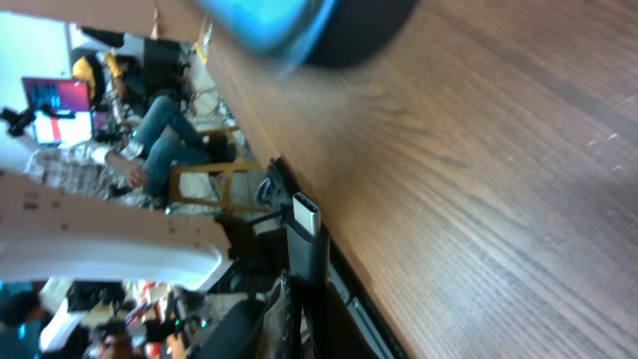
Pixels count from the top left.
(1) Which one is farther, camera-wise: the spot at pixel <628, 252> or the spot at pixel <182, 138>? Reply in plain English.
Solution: The spot at pixel <182, 138> is further.
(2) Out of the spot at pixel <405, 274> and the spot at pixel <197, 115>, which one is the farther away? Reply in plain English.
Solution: The spot at pixel <197, 115> is more distant.
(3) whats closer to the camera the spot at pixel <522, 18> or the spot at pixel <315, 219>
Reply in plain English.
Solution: The closer one is the spot at pixel <315, 219>.
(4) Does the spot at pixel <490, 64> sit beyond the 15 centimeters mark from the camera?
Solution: yes
